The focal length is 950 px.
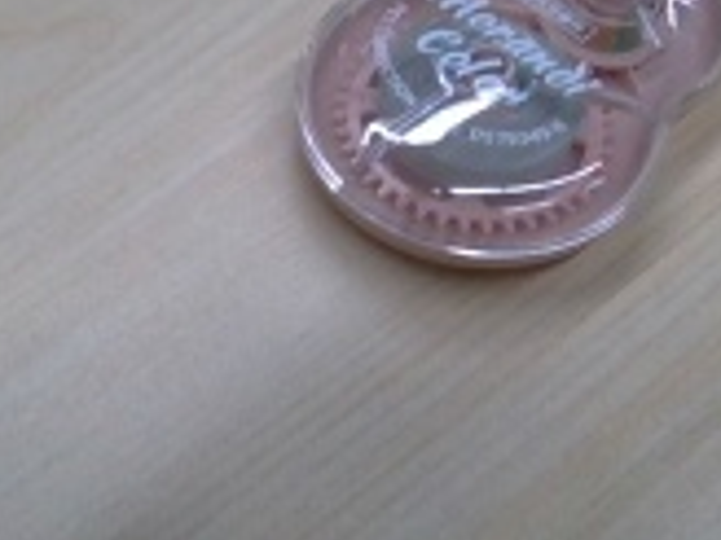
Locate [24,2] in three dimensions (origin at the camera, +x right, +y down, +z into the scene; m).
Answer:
(-0.057, -0.045, 0.157)

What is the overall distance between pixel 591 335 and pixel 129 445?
0.062 meters

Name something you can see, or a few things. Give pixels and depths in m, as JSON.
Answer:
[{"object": "dispenser", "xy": [516, 81], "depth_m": 0.132}]

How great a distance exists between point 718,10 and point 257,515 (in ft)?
0.329

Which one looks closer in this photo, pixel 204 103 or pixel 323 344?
pixel 323 344

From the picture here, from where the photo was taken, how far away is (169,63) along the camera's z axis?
0.151 meters

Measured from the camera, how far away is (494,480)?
0.389 feet

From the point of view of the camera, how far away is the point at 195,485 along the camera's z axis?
115mm

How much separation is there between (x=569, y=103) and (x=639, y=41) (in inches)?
0.70

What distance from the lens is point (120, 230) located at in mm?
134

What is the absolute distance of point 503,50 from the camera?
0.134 meters

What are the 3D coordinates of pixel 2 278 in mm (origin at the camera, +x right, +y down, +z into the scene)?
(-50, 1, 129)

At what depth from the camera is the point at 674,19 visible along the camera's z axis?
14.3 centimetres

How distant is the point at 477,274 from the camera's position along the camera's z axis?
13.4cm

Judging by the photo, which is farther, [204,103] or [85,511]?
[204,103]

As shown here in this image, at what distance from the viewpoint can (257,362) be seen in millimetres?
125

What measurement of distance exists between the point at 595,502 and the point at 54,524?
2.59 inches
